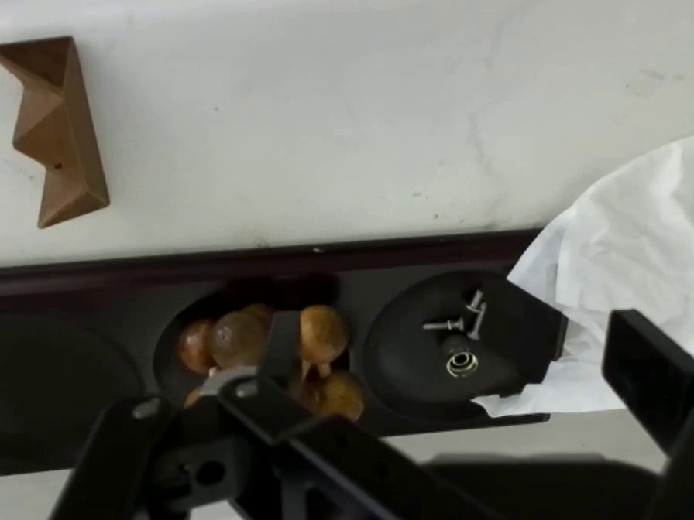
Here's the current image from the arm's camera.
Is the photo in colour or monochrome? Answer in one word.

Colour

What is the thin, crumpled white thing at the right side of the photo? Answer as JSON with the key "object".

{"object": "thin white sheet, like paper or tissue"}

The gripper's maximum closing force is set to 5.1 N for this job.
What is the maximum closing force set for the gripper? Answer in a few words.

5.1 N

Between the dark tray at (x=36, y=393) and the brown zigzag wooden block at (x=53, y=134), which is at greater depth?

the dark tray

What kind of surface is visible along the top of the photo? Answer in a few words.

A scuffed, off-white surface

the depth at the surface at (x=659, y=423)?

13.2cm

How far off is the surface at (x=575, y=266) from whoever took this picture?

23.6cm

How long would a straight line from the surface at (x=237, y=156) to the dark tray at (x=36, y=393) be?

14.4cm

